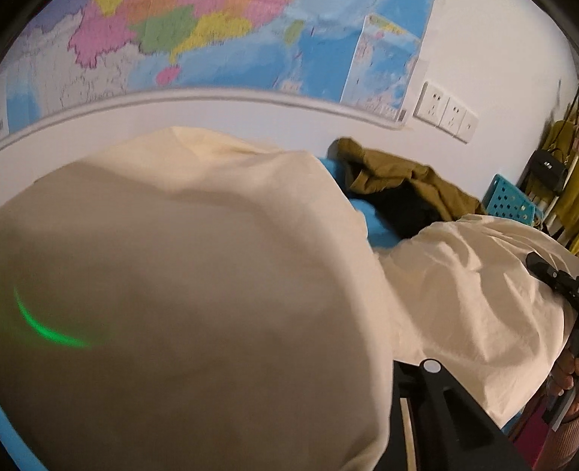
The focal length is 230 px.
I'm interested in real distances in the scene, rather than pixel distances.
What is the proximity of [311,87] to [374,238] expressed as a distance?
0.258 m

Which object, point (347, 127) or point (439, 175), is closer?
point (347, 127)

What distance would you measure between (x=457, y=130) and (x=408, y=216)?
1.025 feet

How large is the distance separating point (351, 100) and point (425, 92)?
17.3 centimetres

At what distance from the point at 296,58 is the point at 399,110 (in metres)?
0.223

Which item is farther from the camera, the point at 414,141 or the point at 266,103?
the point at 414,141

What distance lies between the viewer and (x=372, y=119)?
36.8cm

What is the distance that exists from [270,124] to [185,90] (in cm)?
14.8

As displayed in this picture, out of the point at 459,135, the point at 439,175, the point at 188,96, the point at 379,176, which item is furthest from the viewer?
the point at 439,175

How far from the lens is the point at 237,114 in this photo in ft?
1.031

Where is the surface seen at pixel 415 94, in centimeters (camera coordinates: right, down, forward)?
(24.1, -27.6, 33.4)

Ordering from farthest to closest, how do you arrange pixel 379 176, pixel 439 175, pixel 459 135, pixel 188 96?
pixel 439 175
pixel 459 135
pixel 379 176
pixel 188 96

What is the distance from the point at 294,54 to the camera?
26.2 cm

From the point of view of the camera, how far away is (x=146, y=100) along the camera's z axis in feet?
0.816

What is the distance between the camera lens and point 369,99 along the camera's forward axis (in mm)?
337

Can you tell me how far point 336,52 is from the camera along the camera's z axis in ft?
0.876

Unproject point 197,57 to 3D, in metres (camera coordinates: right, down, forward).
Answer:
(-0.130, -0.251, 0.231)

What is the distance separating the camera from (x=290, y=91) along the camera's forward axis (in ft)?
1.004

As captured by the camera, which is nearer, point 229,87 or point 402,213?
point 229,87

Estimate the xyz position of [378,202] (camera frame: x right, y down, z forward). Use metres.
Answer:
(0.156, -0.059, 0.380)

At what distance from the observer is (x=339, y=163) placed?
0.407 metres

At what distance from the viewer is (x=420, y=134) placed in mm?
405

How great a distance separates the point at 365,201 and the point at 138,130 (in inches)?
15.80
